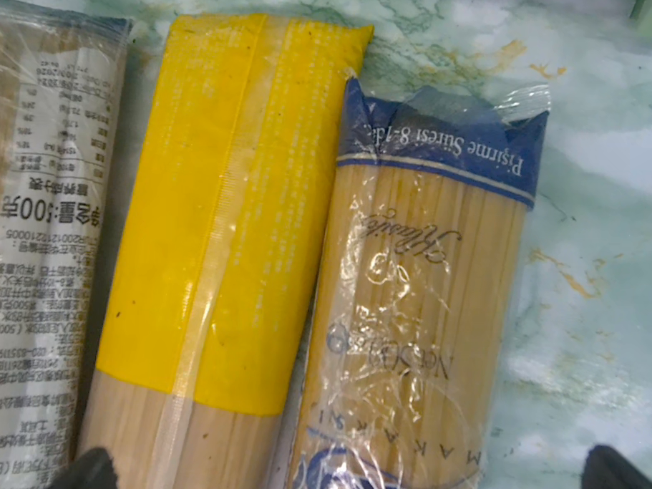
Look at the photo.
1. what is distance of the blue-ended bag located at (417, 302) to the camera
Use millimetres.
I'd estimate 157 mm.
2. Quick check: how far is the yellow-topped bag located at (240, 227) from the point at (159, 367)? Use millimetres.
That's roughly 53 mm.
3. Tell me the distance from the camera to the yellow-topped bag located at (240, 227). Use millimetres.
About 176 mm from the camera.
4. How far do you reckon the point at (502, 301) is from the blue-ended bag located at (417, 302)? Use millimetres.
Close to 30 mm.
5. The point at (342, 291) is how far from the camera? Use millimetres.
165 mm, roughly.
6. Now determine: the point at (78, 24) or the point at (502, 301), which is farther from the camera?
The point at (78, 24) is further away.
